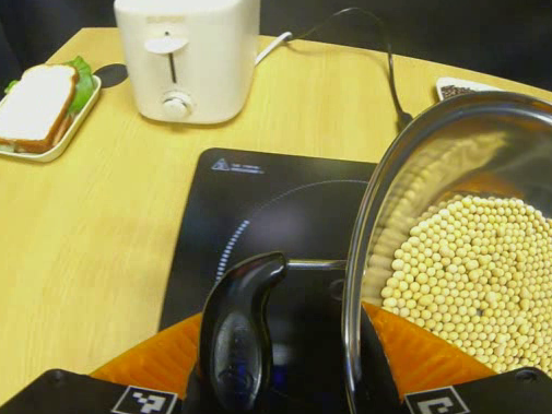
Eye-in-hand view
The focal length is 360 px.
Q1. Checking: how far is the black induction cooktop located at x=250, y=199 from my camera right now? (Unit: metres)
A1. 0.270 metres.

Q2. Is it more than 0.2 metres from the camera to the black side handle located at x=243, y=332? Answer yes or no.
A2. No.

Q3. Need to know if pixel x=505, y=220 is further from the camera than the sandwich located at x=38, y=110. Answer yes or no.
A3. No.

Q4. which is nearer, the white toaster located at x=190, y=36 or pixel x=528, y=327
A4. Pixel x=528, y=327.

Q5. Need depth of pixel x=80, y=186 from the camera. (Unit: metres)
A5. 0.315 metres.

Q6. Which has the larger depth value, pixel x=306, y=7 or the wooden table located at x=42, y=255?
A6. Pixel x=306, y=7.

